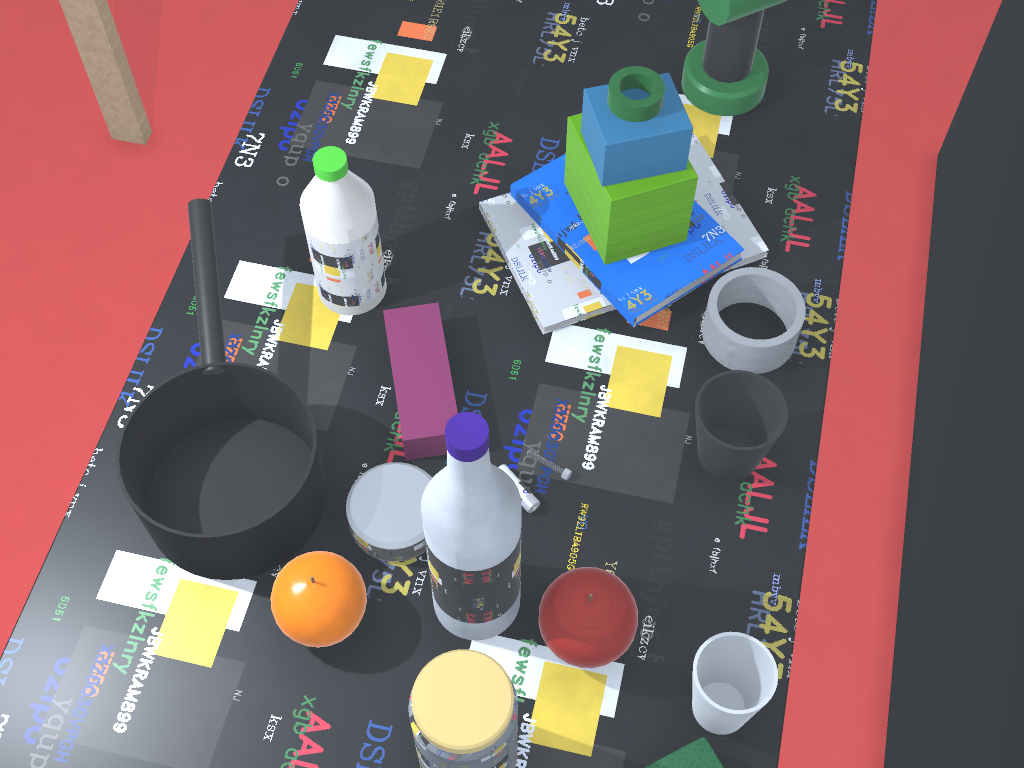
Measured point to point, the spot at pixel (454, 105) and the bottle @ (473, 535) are sixty-four centimetres apart.
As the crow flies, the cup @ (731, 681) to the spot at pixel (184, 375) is fifty-four centimetres.
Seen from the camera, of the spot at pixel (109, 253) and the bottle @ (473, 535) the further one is the spot at pixel (109, 253).
